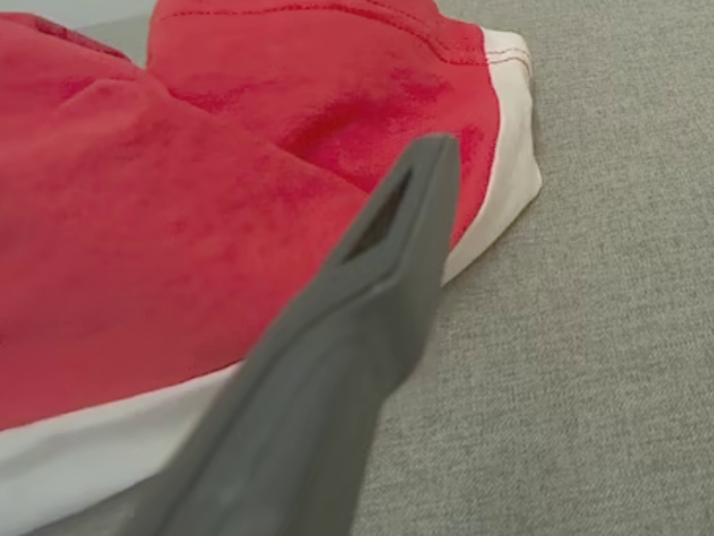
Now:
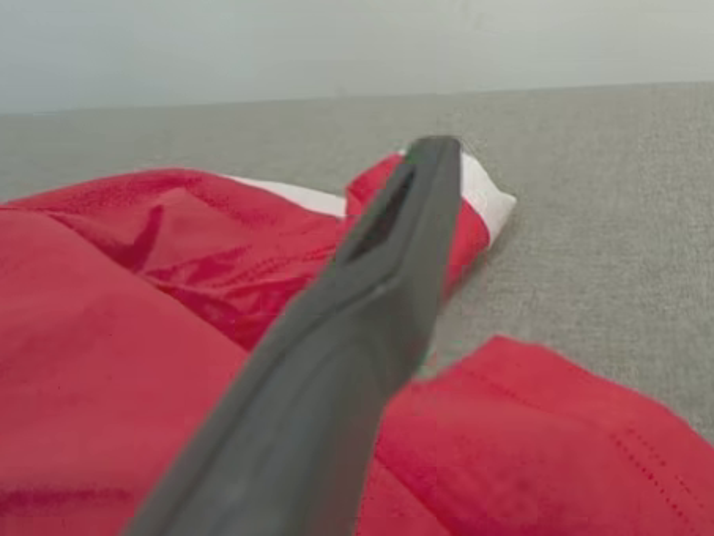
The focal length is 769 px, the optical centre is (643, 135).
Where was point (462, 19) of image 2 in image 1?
out of view
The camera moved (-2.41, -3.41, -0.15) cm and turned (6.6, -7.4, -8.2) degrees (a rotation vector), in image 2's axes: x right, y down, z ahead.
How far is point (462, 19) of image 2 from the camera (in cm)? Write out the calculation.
Match in image 1: out of view, so can't triangulate
Estimated depth ≈ 60.6 cm
